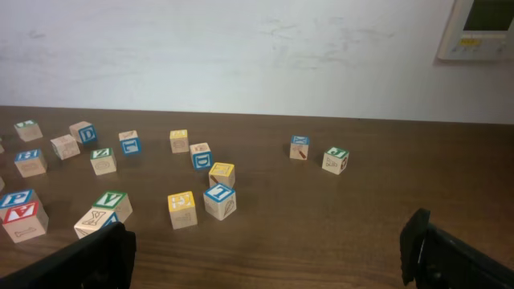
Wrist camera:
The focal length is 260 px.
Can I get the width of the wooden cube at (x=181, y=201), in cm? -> 3.0 centimeters
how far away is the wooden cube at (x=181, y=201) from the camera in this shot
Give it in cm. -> 32.5 centimeters
